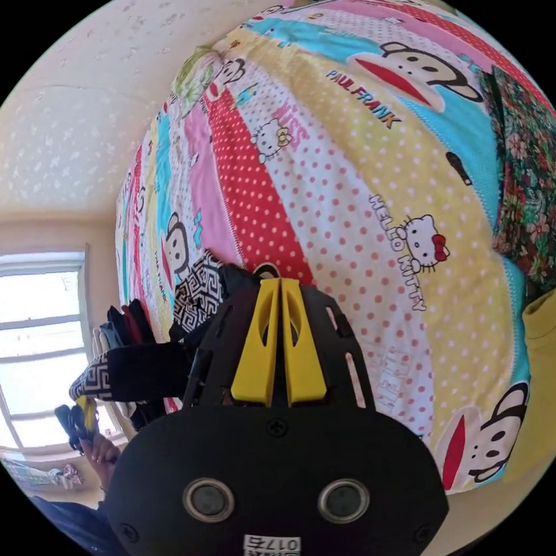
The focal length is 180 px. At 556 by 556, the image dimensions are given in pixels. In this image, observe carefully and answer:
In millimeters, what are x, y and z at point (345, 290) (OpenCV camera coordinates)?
(69, 13, 181)

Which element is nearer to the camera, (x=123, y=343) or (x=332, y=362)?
(x=332, y=362)

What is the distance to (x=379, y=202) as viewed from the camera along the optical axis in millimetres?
154

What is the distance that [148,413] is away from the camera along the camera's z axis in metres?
0.486

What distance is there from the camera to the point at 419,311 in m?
0.139

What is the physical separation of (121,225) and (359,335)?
1259 millimetres

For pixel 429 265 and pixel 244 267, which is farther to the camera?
pixel 244 267

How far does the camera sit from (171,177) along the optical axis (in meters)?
0.428

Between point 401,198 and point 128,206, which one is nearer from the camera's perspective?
point 401,198

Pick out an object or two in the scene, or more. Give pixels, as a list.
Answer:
- flowery cloth (539, 181)
- patterned cuff (96, 384)

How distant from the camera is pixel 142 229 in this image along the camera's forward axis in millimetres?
542

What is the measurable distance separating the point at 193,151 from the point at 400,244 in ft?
1.565

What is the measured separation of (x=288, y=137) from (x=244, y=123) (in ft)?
0.375

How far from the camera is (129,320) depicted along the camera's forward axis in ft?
1.683

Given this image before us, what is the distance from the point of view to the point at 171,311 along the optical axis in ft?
1.353

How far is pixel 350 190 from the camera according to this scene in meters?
0.169

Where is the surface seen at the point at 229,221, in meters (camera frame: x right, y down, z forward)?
(-0.076, -0.089, 0.273)

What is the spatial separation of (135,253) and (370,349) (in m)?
0.802
